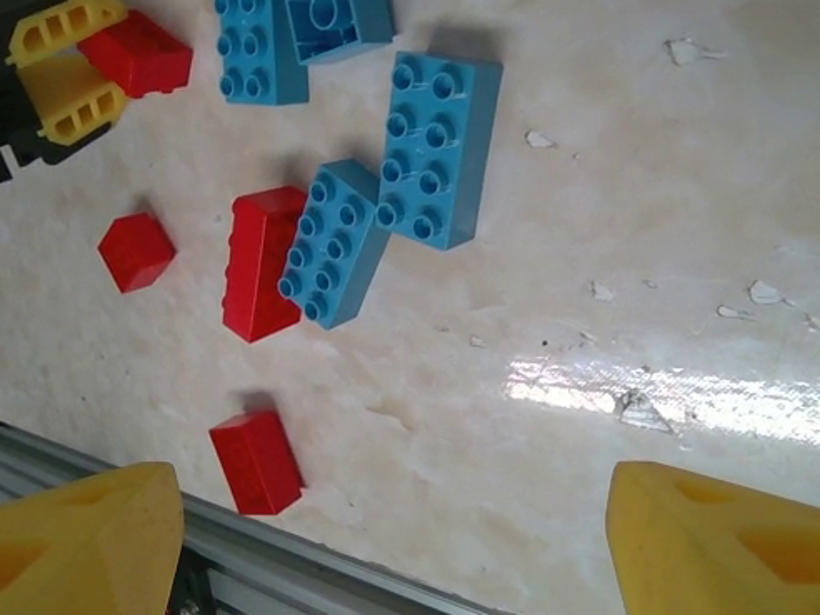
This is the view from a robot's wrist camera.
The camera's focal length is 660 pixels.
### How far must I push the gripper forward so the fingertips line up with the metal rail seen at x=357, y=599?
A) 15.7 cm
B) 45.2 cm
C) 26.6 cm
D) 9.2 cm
A

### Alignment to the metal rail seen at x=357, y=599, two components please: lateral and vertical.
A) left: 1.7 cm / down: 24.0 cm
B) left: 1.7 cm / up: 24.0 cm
A

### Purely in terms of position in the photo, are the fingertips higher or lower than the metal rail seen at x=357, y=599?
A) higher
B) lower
A

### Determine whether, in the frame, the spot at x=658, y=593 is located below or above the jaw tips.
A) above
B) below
B

